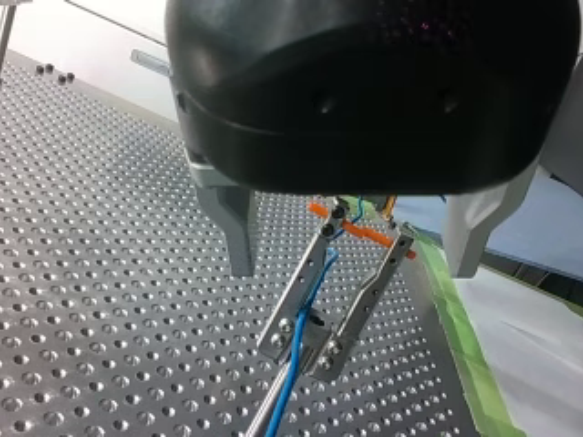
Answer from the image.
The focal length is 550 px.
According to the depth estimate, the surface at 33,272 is 0.36 m from the camera.
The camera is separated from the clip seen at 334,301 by 0.50 m.
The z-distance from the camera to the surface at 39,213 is 0.43 m.
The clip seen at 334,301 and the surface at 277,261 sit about 0.07 m from each other.
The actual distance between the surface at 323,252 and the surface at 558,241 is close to 0.94 m.
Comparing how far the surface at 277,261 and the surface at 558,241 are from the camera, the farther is the surface at 558,241.
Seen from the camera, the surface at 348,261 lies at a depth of 0.61 m.
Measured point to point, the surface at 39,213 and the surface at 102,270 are 0.08 m apart.
